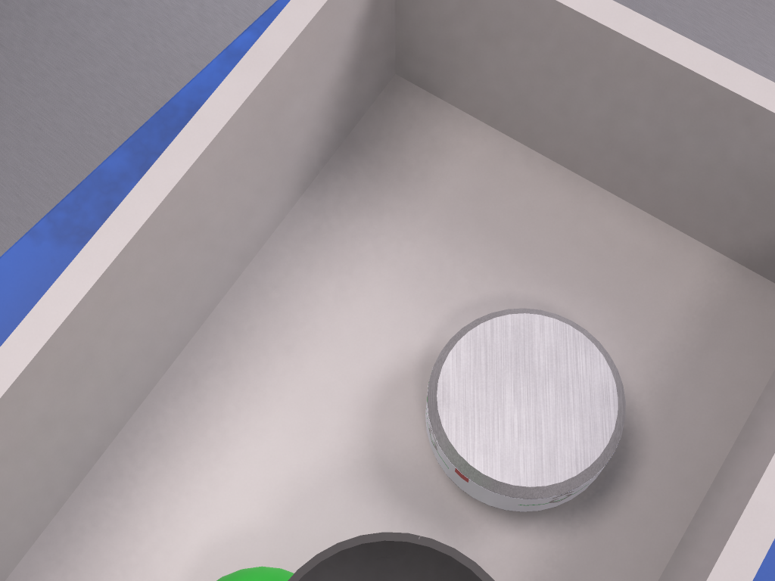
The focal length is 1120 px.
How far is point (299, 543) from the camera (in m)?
0.487
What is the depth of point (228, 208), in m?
0.480
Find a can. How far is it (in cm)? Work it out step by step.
Position in the image: (524, 409)
Opposite edges: (515, 511), (535, 309)
Size in the image = sqrt((535 - 515)**2 + (511 - 309)**2) = 203 px
Real size ~ 8.8 cm
Depth = focal length * real size / size in the image = 1120 * 8.8 / 203 = 48.6 cm
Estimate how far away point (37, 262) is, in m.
0.543
